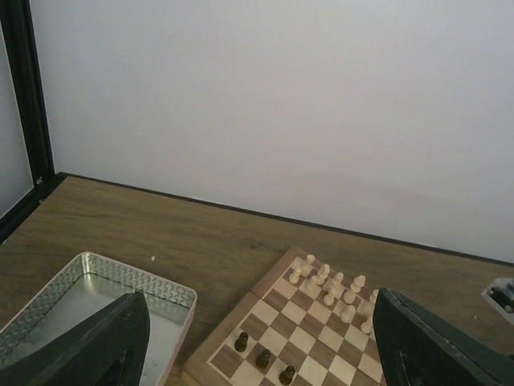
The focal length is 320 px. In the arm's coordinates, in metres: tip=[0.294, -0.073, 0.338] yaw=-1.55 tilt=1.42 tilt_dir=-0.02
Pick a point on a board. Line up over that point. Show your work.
Board: pixel (286, 318)
Where the gripper would land: below the picture
Error right in the picture ≈ 0.112 m
Error up in the picture ≈ 0.215 m
Picture right, in the arm's axes = (cos(yaw), sin(yaw)) = (cos(-1.55), sin(-1.55)) = (0.021, -1.000)
Picture up, in the arm's axes = (-sin(yaw), cos(yaw)) = (1.000, 0.021)
Move = error right × picture right + error up × picture up = 0.112 × (0.021, -1.000) + 0.215 × (1.000, 0.021) = (0.217, -0.107) m
Target = tip + move = (0.294, -0.073) + (0.217, -0.107) = (0.511, -0.180) m
Length of the move = √(0.217² + (-0.107)²) = 0.242 m
Already lined up (within 0.02 m)? 0.242 ≥ 0.02, so no
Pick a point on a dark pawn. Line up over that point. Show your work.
Dark pawn: pixel (242, 342)
Where the gripper would land: below the picture
Error right in the picture ≈ 0.047 m
Error up in the picture ≈ 0.160 m
Picture right, in the arm's axes = (cos(yaw), sin(yaw)) = (cos(-1.55), sin(-1.55)) = (0.021, -1.000)
Picture up, in the arm's axes = (-sin(yaw), cos(yaw)) = (1.000, 0.021)
Move = error right × picture right + error up × picture up = 0.047 × (0.021, -1.000) + 0.160 × (1.000, 0.021) = (0.161, -0.044) m
Target = tip + move = (0.294, -0.073) + (0.161, -0.044) = (0.455, -0.117) m
Length of the move = √(0.161² + (-0.044)²) = 0.167 m
Already lined up (within 0.02 m)? 0.167 ≥ 0.02, so no
